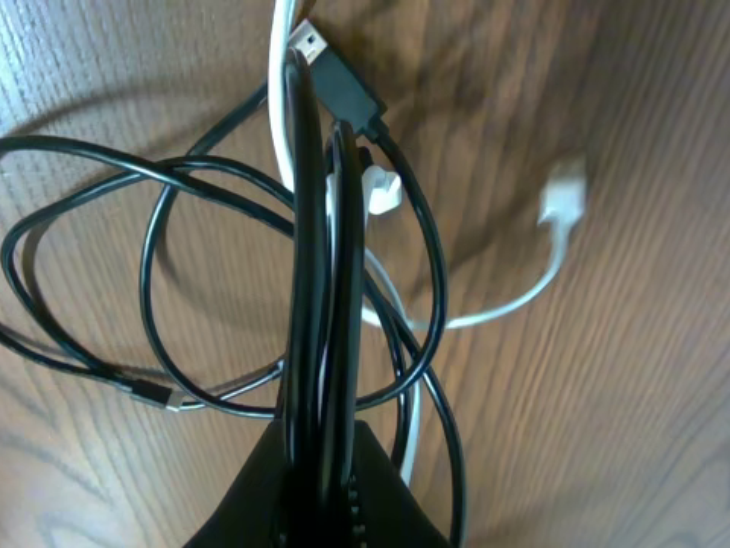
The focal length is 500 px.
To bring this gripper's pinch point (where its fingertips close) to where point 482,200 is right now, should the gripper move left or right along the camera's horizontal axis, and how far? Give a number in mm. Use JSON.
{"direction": "right", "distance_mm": 59}

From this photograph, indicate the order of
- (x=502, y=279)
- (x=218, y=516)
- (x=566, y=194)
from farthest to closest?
1. (x=502, y=279)
2. (x=566, y=194)
3. (x=218, y=516)

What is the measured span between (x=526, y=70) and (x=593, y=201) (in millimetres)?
71

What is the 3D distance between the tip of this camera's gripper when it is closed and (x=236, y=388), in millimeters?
176

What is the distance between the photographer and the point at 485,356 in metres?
0.273

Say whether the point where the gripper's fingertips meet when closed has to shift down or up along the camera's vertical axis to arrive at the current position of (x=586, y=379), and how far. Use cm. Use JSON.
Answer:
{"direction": "down", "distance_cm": 2.8}

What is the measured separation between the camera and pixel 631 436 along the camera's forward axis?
0.346 m

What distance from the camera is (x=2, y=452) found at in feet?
0.866

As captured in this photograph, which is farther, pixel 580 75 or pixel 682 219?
pixel 682 219

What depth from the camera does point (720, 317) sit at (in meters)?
0.283

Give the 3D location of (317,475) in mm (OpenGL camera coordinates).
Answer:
(-8, -31, -76)

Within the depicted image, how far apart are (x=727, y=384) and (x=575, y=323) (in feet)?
0.439

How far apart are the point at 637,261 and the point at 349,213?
0.213 meters

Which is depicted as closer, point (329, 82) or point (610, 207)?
point (329, 82)

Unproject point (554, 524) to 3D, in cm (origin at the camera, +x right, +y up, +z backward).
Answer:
(15.2, -20.2, -41.2)

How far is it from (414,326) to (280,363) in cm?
7.0

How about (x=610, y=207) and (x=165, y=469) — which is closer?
(x=610, y=207)

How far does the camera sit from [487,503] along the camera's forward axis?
375mm

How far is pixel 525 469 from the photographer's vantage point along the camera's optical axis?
0.353 metres

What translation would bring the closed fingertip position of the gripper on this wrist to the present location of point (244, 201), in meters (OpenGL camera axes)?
(-0.038, 0.062, -0.097)

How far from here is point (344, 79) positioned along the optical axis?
167mm

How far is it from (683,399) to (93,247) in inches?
13.82

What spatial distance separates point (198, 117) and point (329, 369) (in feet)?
0.427

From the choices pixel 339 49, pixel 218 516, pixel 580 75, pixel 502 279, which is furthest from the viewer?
pixel 502 279

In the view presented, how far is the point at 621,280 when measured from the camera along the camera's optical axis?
0.254 meters

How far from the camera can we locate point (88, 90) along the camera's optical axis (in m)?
0.160

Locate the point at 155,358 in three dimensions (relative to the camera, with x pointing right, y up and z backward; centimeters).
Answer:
(-10.4, -4.2, -23.7)
